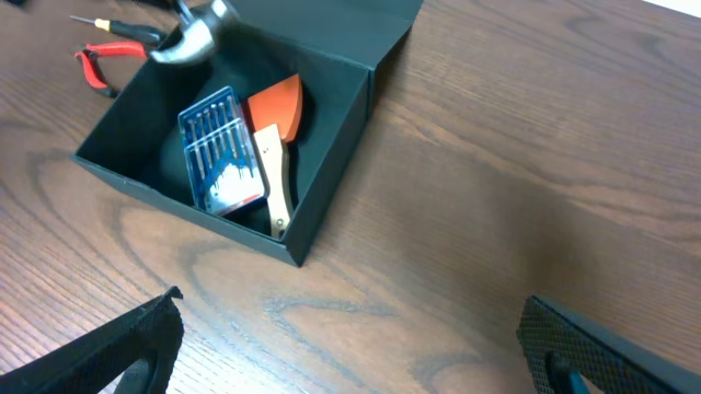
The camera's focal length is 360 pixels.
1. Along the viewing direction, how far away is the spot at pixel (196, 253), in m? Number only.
0.336
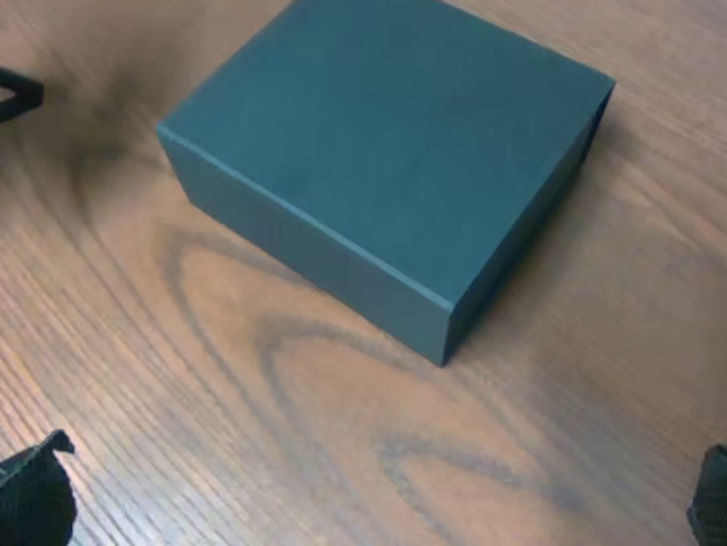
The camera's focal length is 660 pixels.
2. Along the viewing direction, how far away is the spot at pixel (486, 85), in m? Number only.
0.374
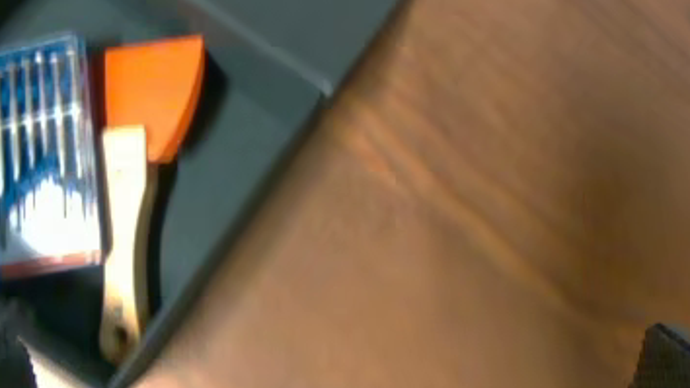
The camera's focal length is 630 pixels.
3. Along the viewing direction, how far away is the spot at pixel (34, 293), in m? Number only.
0.358
